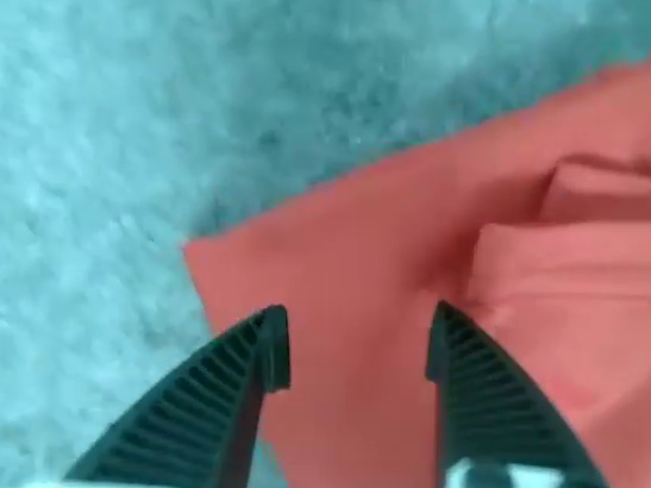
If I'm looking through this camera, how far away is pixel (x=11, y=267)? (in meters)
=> 0.170 meters
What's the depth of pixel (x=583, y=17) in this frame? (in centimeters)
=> 15.9 centimeters
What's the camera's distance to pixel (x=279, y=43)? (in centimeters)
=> 16.1 centimeters
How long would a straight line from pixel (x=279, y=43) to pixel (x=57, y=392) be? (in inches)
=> 5.2 inches
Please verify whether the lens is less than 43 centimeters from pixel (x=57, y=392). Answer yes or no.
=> yes
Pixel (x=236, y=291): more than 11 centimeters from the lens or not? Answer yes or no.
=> yes
